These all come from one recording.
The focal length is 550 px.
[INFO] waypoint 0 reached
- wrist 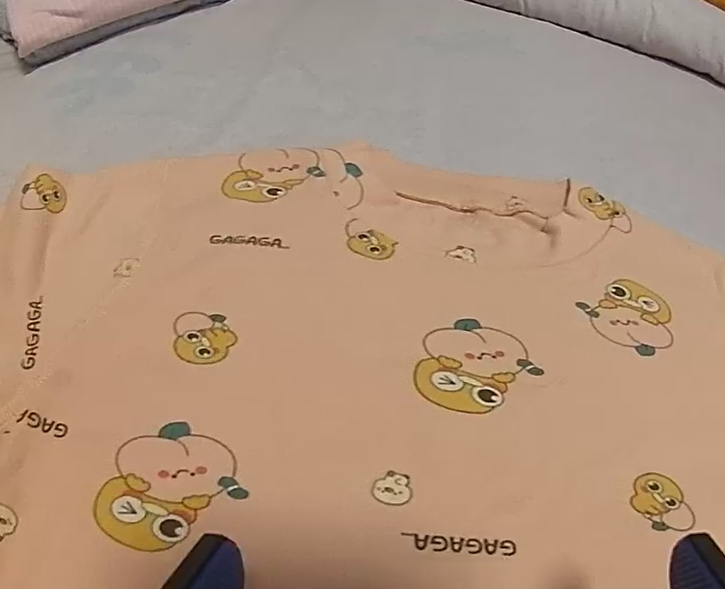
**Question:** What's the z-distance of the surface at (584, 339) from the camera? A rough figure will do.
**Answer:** I'd estimate 8in.

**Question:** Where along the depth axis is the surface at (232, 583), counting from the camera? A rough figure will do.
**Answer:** The depth is 4in.

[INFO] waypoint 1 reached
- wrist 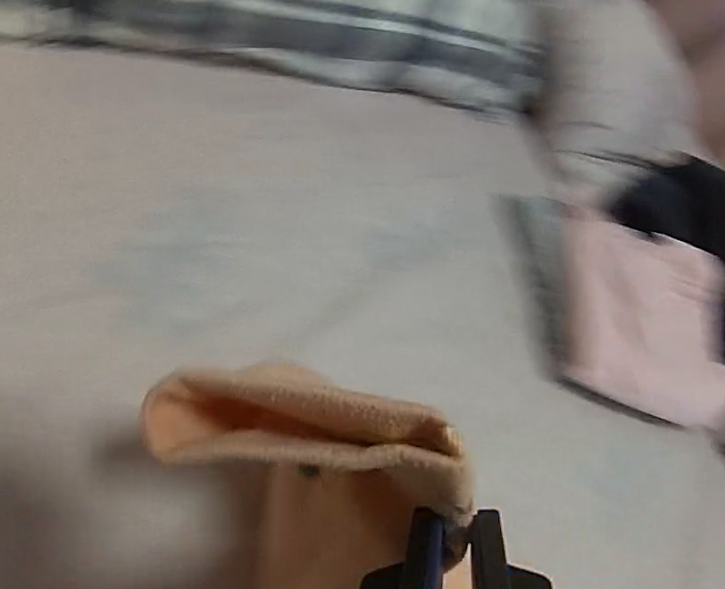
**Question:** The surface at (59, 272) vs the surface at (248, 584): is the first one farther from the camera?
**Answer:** Yes

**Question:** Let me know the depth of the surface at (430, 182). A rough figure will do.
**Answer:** I'd say 18in.

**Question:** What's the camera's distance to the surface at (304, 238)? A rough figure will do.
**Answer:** I'd estimate 13in.

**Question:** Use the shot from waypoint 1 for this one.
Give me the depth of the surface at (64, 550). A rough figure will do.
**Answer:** That's 6in.

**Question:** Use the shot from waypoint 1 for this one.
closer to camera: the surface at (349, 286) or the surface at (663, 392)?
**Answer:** That would be the surface at (349, 286).

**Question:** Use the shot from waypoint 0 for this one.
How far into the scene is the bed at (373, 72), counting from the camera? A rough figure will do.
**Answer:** That's 15in.

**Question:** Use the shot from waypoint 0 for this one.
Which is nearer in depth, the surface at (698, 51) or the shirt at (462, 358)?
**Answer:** The nearer one is the shirt at (462, 358).

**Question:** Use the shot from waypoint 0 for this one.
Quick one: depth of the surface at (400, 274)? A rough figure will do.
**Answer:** Estimated at 9in.

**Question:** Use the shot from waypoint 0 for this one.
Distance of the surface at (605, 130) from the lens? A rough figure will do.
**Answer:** About 14in from the camera.

